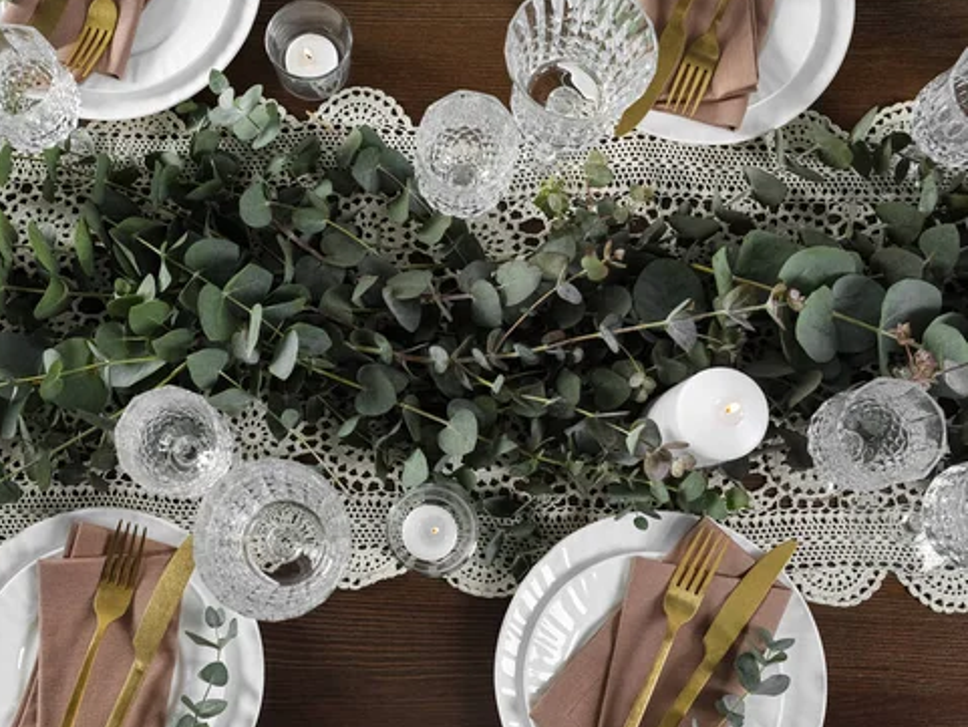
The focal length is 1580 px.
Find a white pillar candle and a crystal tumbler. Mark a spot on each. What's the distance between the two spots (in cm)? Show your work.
White pillar candle: at (713, 415), depth ≈ 108.5 cm
Crystal tumbler: at (576, 63), depth ≈ 117.1 cm
Offset in the image plane ≈ 27.0 cm
Depth offset = 117.1 - 108.5 = 8.6 cm
Distance = √(offset in the image plane² + depth offset²) = √(27.0² + 8.6²) = 28.3 cm
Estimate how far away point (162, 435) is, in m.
1.136
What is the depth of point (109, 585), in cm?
116.2
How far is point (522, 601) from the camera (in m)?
1.165
